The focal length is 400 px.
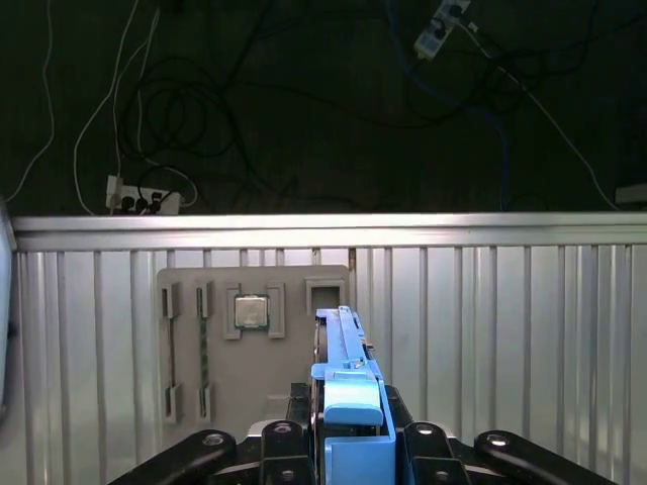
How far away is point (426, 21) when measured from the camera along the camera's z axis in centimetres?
126.4

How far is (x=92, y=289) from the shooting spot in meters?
0.435

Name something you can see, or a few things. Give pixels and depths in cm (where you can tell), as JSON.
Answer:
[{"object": "ribbed metal table", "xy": [485, 333], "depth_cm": 45.3}, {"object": "disk", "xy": [320, 342]}, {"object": "chip", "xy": [252, 310], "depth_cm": 42.0}, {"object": "grey fixture tray", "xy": [254, 403], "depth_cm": 43.4}]

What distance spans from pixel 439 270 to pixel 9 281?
0.453m

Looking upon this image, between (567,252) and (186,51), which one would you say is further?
(186,51)

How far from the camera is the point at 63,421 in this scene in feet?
1.437

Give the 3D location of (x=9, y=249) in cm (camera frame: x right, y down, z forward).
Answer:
(-32.2, 0.1, 40.5)

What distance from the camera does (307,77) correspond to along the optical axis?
1.265 m

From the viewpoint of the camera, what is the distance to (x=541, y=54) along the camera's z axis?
128.5 centimetres

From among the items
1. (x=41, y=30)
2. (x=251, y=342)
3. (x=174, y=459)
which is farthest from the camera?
(x=41, y=30)

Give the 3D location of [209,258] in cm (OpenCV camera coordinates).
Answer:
(-12.5, 1.1, 43.9)

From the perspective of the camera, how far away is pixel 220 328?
42.8 cm

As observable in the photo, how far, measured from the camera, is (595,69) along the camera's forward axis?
50.98 inches

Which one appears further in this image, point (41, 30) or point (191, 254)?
point (41, 30)

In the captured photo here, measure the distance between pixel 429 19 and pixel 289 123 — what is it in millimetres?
556

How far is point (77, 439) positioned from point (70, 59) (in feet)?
4.130

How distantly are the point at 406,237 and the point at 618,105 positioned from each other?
131.1 centimetres

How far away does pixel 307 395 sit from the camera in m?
0.136
